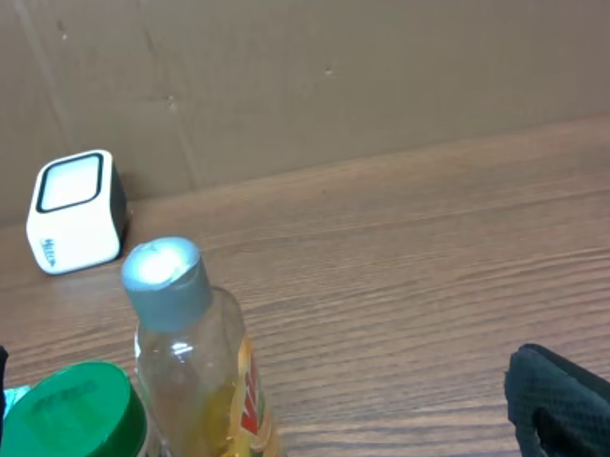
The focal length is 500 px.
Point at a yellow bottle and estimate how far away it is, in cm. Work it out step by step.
Pixel: (195, 361)
Edges: (137, 377), (250, 342)
Span in the image = √((250 − 137)² + (377 − 342)²) = 118 px
Actual span ≈ 4.7 cm
Distance = focal length × actual span ÷ span in the image = 500 × 4.7 ÷ 118 = 19.9 cm
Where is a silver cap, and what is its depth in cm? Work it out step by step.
Pixel: (164, 273)
Edges: (152, 240), (181, 329)
Span in the image = √((181 − 152)² + (329 − 240)²) = 94 px
Actual span ≈ 3.5 cm
Distance = focal length × actual span ÷ span in the image = 500 × 3.5 ÷ 94 = 18.6 cm
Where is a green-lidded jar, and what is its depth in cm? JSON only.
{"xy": [78, 423], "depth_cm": 23.3}
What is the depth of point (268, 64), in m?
0.586
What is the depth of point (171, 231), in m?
0.567
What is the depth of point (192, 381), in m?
0.193
